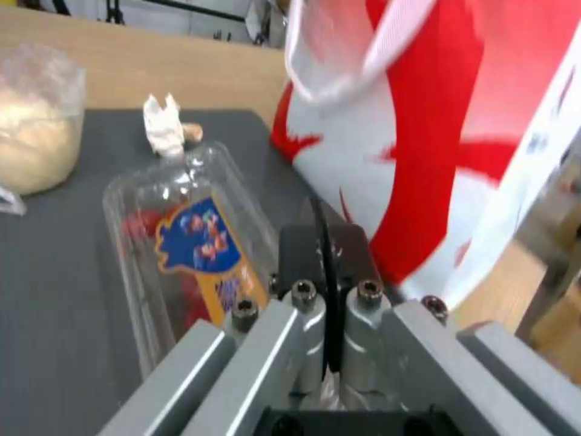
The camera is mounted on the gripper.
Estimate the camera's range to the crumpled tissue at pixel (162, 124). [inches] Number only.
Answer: 12.3
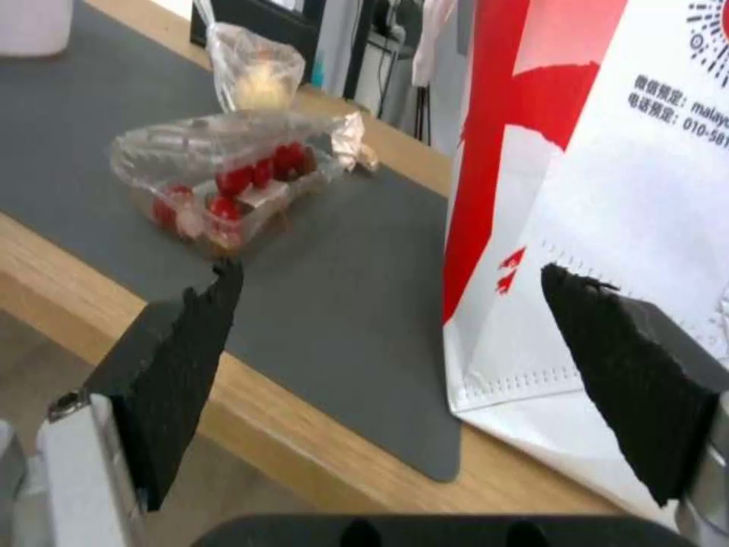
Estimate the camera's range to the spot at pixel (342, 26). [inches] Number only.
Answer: 55.7
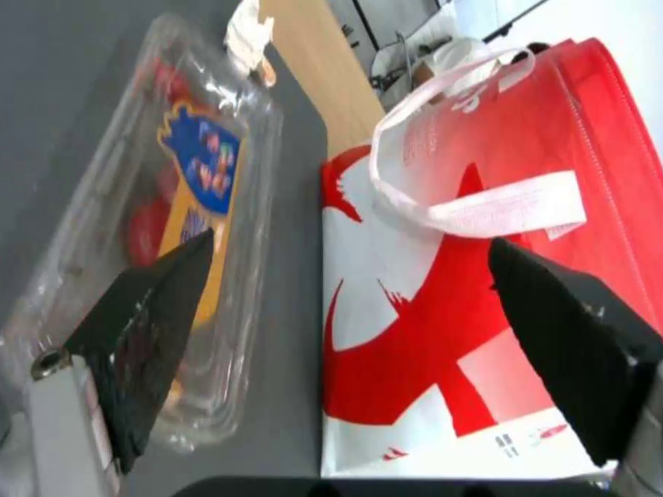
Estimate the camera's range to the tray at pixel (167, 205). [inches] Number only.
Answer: 9.7
